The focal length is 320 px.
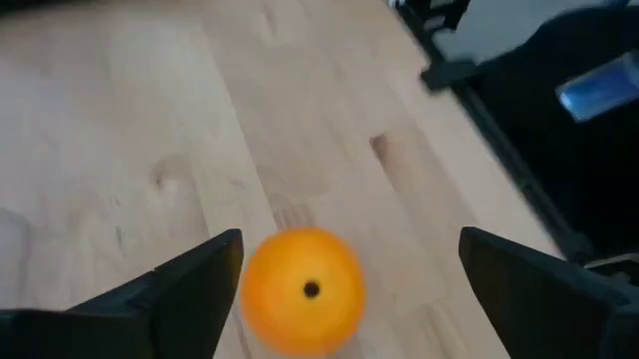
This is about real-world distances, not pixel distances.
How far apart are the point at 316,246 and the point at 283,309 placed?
0.121 ft

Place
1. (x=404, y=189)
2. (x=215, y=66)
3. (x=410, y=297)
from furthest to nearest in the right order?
(x=215, y=66) > (x=404, y=189) > (x=410, y=297)

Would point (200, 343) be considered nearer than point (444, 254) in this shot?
Yes

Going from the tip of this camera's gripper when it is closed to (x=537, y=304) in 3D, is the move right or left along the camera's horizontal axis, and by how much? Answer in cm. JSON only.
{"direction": "right", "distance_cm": 4.0}

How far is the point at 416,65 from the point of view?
0.996ft

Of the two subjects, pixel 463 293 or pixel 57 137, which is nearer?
pixel 463 293

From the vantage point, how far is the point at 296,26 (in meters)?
0.317

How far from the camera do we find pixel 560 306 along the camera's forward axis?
0.223ft

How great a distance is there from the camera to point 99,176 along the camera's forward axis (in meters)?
0.249

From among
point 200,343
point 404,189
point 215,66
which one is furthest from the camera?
point 215,66

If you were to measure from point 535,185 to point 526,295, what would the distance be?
22.5 centimetres

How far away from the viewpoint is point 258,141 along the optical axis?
266mm

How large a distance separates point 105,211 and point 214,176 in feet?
0.271

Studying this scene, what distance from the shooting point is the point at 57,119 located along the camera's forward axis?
26.8 centimetres

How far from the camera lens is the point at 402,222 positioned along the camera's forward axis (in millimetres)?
242

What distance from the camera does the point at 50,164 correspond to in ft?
0.826

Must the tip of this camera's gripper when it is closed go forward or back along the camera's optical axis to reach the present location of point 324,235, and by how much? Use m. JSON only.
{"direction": "forward", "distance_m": 0.080}

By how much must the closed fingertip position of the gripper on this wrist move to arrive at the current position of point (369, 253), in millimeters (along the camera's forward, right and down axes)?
(123, 24, 32)

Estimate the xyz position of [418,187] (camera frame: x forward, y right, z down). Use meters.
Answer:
(0.254, 0.076, 0.004)

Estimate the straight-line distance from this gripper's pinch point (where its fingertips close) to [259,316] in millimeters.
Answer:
90

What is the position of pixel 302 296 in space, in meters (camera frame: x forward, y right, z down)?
(0.167, -0.010, 0.059)

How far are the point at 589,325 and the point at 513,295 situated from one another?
0.066 ft

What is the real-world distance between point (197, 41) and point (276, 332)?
0.271m

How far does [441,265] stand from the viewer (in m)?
0.231

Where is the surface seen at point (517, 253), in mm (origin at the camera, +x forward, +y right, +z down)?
(83, 51, 18)

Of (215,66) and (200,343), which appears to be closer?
(200,343)

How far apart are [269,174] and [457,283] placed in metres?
0.160
